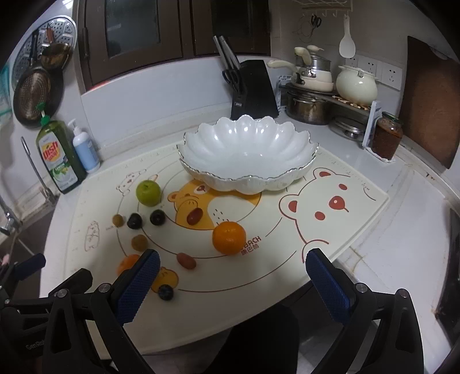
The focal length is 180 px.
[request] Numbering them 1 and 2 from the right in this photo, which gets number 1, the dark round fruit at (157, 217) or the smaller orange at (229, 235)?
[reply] the smaller orange
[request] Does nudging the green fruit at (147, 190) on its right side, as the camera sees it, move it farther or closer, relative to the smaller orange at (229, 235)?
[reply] farther
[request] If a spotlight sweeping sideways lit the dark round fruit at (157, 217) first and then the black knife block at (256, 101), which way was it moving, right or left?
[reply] right
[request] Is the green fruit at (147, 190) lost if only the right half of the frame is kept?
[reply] yes
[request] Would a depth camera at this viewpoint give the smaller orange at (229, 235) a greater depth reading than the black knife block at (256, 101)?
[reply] no
